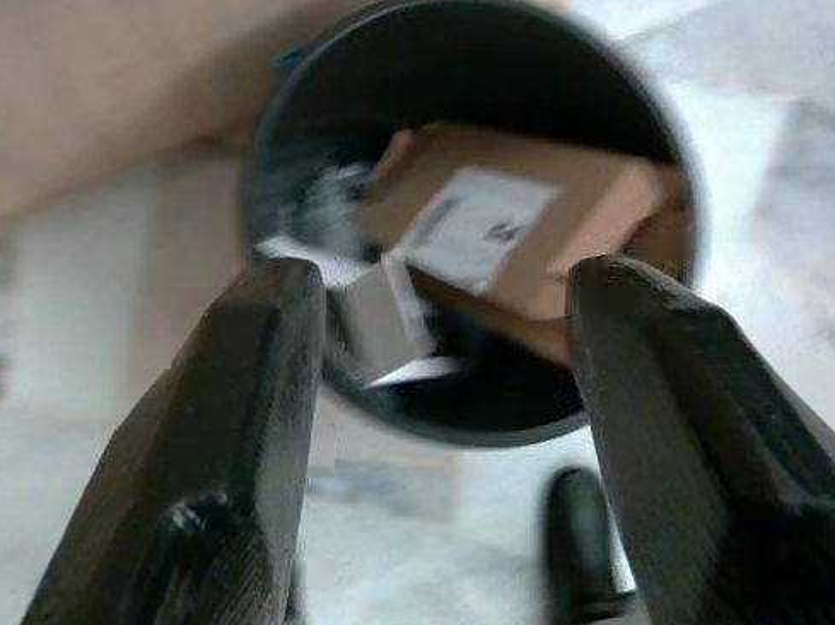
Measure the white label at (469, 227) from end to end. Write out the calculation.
Real size ≈ 9.5 cm
Edge pixels: (435, 275), (508, 174)
Size in the image = √((508 − 435)² + (275 − 174)²) = 125 px
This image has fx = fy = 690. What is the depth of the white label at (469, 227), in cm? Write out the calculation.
Depth = focal length × real size / size in the image = 690 × 9.5 / 125 = 52.4 cm
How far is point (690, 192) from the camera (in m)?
0.44
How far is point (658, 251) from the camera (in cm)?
44.9
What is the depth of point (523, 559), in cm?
64.0
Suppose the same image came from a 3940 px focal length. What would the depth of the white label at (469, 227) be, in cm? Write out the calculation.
Depth = focal length × real size / size in the image = 3940 × 9.5 / 125 = 299.4 cm
